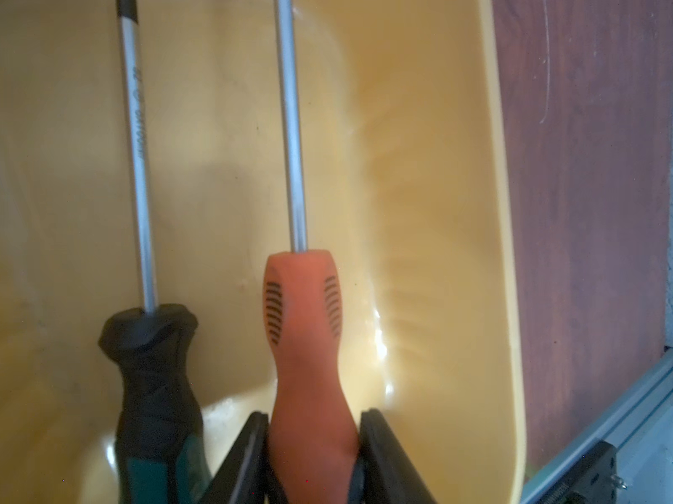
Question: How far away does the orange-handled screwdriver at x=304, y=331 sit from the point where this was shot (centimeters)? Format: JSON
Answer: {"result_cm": 8.1}

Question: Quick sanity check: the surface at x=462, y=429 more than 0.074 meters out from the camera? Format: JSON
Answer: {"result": true}

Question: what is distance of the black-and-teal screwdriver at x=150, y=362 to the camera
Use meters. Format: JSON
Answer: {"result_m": 0.085}

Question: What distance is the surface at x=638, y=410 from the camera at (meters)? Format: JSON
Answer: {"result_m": 0.333}

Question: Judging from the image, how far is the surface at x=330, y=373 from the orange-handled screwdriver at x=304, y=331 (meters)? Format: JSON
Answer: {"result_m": 0.014}

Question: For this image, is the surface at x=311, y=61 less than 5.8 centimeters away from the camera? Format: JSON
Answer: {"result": false}

